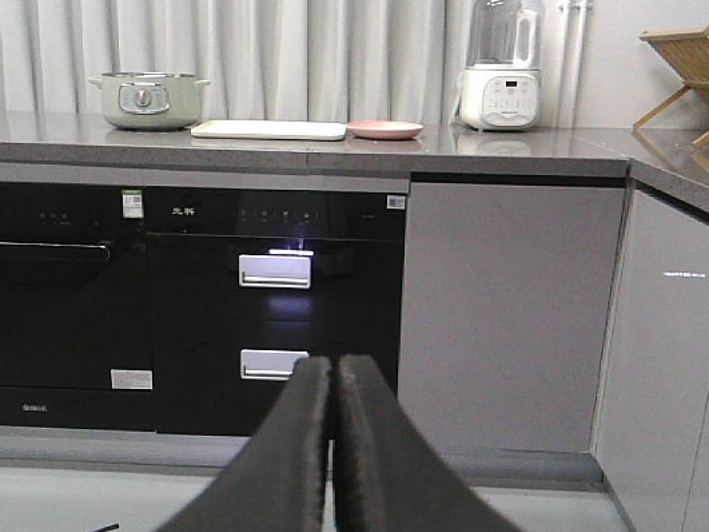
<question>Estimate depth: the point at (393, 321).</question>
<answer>156.3cm</answer>
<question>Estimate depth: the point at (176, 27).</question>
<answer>195.1cm</answer>
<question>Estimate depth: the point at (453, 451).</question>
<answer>167.7cm</answer>
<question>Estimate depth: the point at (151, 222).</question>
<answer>149.4cm</answer>
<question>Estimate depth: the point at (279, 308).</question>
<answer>155.8cm</answer>
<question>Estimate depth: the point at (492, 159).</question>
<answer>142.9cm</answer>
